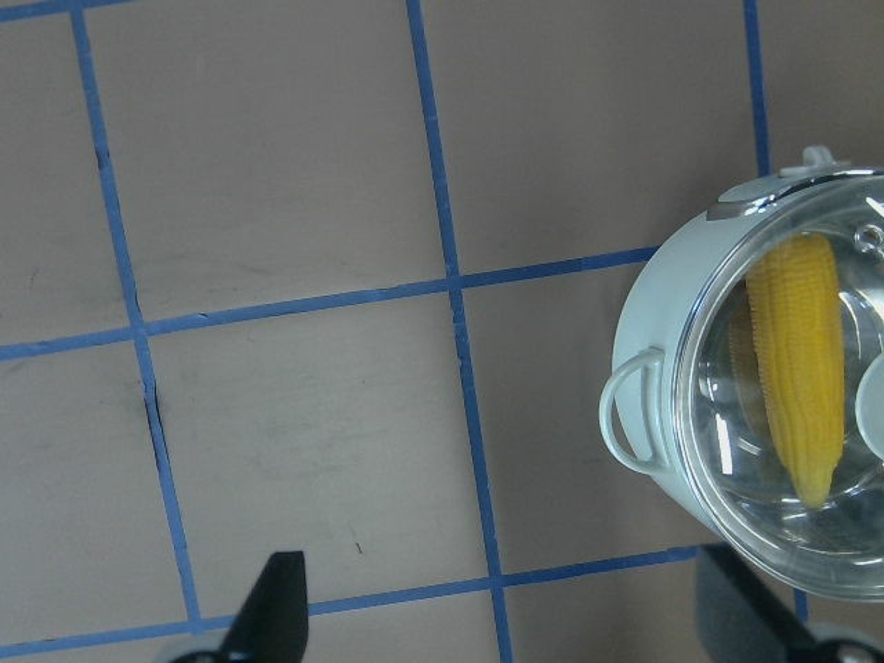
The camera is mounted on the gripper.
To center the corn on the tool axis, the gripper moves 21.0 cm right and 1.5 cm up.
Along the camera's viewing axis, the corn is 39.7 cm out.
